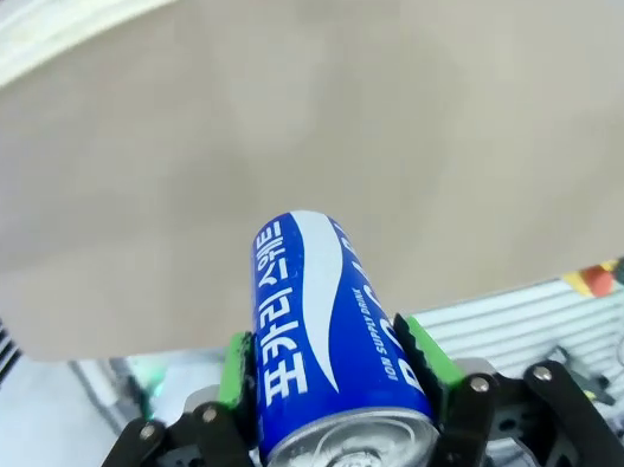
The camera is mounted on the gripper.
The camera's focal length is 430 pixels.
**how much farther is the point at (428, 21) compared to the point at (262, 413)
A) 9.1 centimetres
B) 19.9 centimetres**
B) 19.9 centimetres

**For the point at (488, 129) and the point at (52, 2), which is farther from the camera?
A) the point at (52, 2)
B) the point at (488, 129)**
B) the point at (488, 129)

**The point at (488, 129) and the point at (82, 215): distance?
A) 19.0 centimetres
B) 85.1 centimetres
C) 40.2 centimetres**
C) 40.2 centimetres

